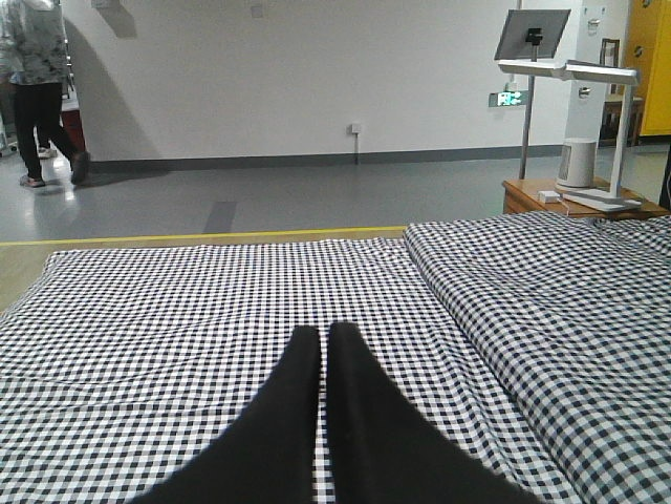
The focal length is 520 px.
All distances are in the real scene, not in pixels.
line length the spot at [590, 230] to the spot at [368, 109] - 3.58 m.
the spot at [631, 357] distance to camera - 0.81 m.
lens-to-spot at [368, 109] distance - 4.71 m.
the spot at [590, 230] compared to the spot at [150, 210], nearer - The spot at [590, 230].
